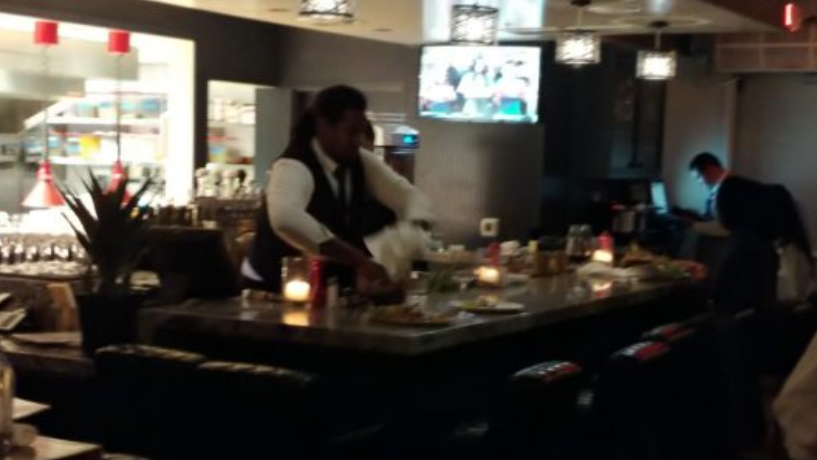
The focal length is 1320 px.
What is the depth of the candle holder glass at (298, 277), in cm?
507.0
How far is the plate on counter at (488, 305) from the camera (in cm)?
518.4
